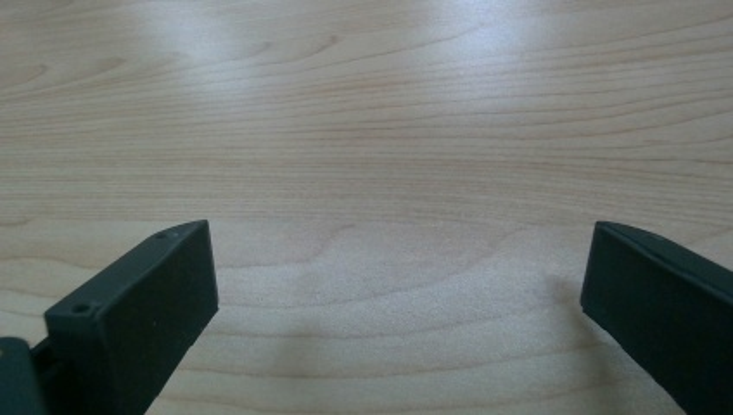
From the camera, how far is the point at x=391, y=362? Report lengths in millimetres. Roughly is fine. Number only.
103
Tell me how far into the scene the point at x=114, y=255 sits, measured from the camera. Report lengths in millimetres. Roughly is fine. Number only.
137
Can you tell how far the point at x=194, y=130 is from the camera? Report lengths in millimetres. Roughly is fine. Number only.
161
please estimate depth for the point at x=45, y=230
Report lengths in millimetres. Roughly is fine. Number only.
149
Please report the distance between the lens and the point at x=287, y=175. Report lengths in millimetres. Roughly is fine. Number only.
140
